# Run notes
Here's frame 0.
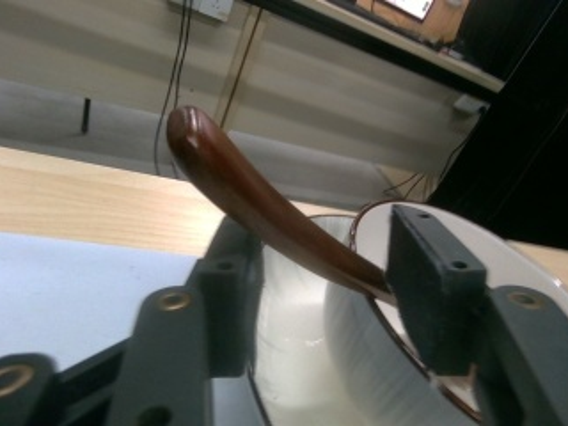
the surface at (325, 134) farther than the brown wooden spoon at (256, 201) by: 4.8 feet
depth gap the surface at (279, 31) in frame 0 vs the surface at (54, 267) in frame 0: 3.5 feet
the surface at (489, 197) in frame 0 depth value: 4.6 feet
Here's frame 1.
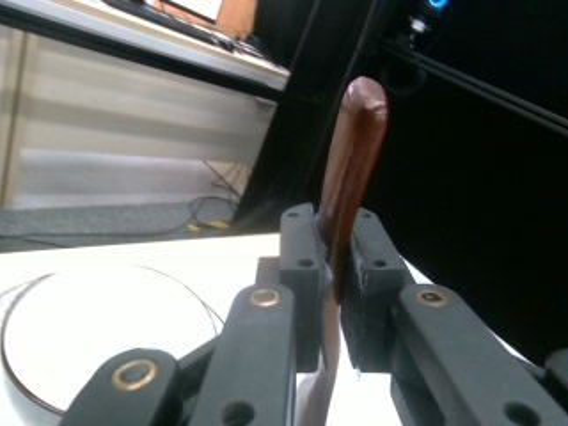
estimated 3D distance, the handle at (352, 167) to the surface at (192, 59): 3.8 feet
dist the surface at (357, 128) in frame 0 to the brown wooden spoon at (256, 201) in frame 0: 5.2 feet
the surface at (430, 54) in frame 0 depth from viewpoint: 3.3 feet
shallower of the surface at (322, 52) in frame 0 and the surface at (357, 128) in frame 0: the surface at (322, 52) in frame 0
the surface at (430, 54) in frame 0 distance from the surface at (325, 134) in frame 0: 1.9 feet
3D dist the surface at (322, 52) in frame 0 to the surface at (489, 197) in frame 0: 2.6 feet
